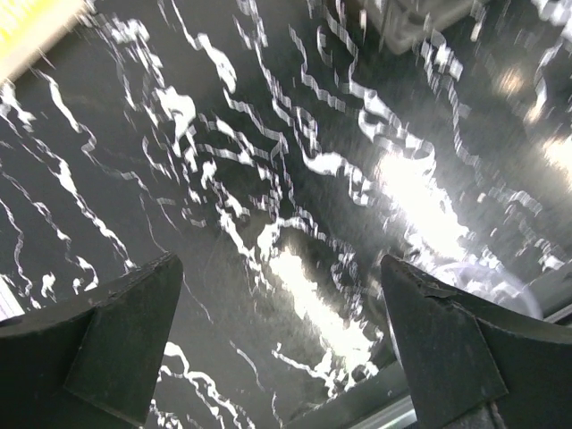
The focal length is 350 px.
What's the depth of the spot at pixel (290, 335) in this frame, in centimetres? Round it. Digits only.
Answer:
31
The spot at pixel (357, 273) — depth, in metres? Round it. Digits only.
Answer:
0.30
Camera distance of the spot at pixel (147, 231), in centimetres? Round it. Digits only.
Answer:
31
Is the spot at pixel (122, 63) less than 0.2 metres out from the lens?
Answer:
no
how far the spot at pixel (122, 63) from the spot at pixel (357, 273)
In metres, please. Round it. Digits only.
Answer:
0.28
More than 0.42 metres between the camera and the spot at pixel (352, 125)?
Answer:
no
